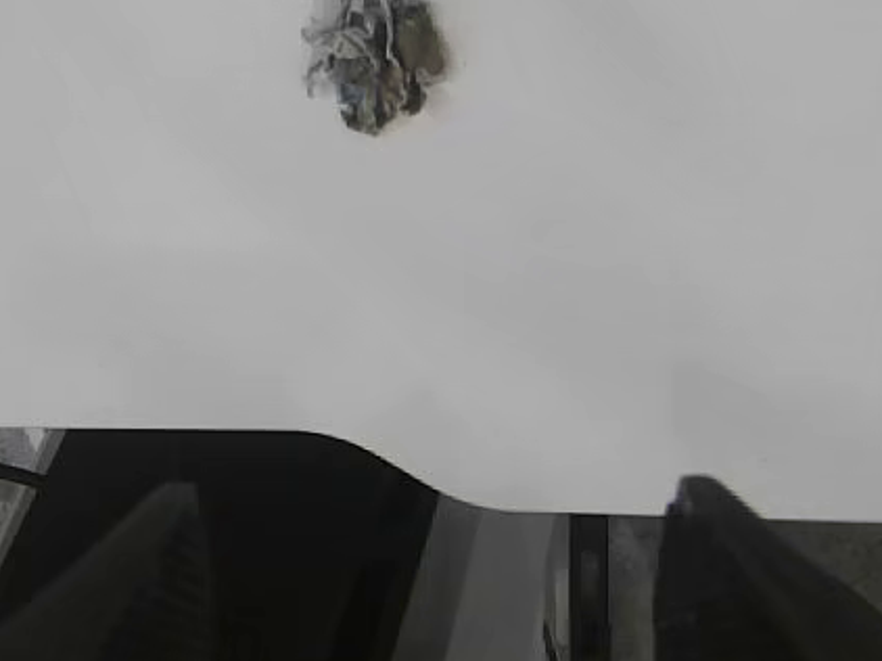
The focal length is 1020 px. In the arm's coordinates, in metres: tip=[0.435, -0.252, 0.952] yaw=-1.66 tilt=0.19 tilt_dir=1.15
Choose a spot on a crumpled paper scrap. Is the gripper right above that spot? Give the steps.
Crumpled paper scrap: pixel (370, 47)
Where the gripper would land: (526, 175)
Gap right in the image ≈ -0.037 m
Gap up in the image ≈ 0.035 m
Image right, in the arm's axes = (cos(yaw), sin(yaw)) = (cos(-1.66), sin(-1.66)) = (-0.089, -0.996)
Image up, in the arm's axes = (-sin(yaw), cos(yaw)) = (0.996, -0.089)
Move = gap right × image right + gap up × image up = -0.037 × (-0.089, -0.996) + 0.035 × (0.996, -0.089) = (0.038, 0.034) m
New position = tip + move = (0.435, -0.252) + (0.038, 0.034) = (0.473, -0.218) m
Length of the move = √(0.038² + 0.034²) = 0.051 m
Lined up (within 0.02 m)? 0.051 ≥ 0.02, so no
